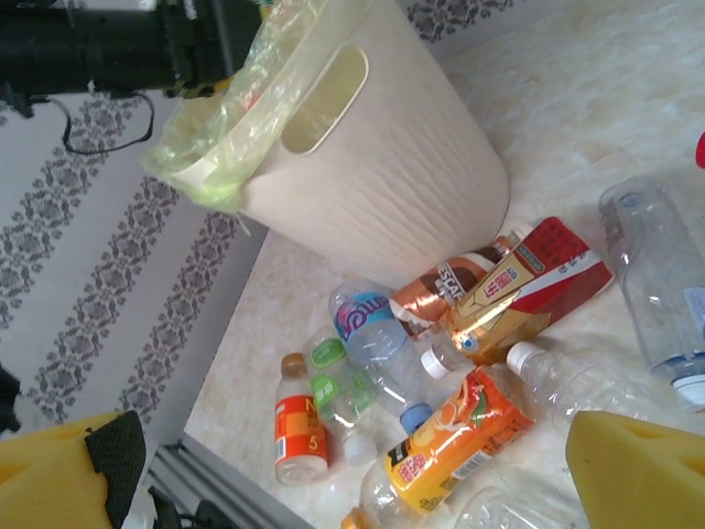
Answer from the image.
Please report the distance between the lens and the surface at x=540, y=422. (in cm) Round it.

36

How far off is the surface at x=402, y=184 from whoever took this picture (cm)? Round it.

38

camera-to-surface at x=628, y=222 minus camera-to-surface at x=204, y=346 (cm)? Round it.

-52

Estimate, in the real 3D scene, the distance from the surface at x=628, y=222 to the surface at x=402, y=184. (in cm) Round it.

18

